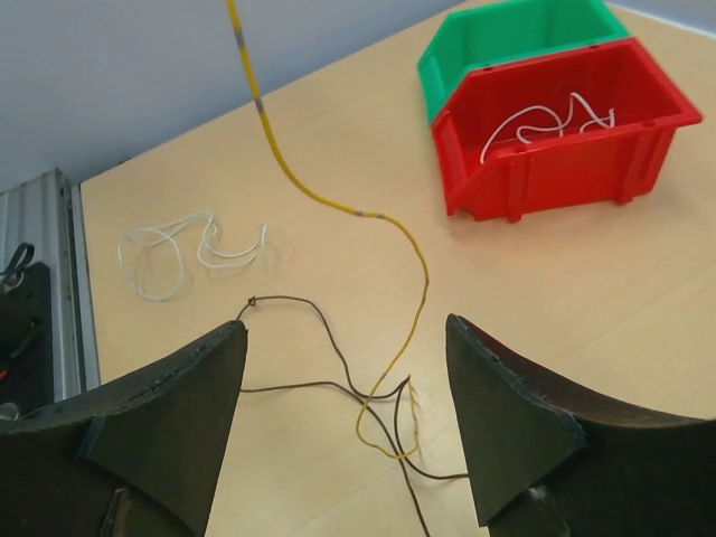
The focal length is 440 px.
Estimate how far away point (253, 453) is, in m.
0.30
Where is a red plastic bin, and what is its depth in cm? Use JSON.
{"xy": [595, 165], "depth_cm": 33.3}
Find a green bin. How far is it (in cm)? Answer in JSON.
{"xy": [512, 30], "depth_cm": 46.9}
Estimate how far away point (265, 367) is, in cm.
34.2
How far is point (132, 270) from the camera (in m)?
0.44
